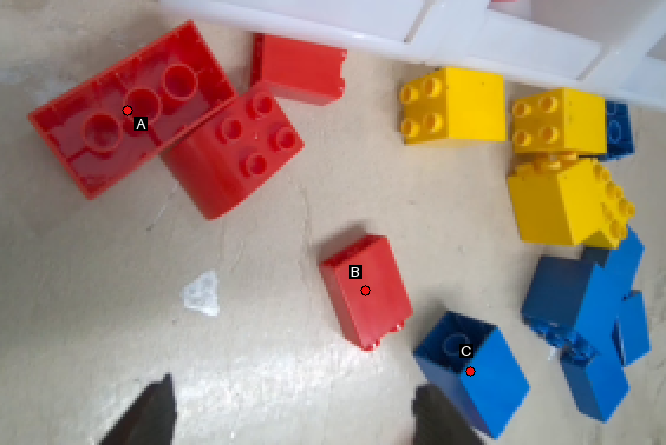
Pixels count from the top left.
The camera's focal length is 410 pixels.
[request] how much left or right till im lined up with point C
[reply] right 78 millimeters
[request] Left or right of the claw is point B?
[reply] right
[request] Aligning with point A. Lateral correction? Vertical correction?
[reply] left 60 millimeters and up 42 millimeters
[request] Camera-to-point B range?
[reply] 186 millimeters
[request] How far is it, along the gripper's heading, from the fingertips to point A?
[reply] 77 millimeters
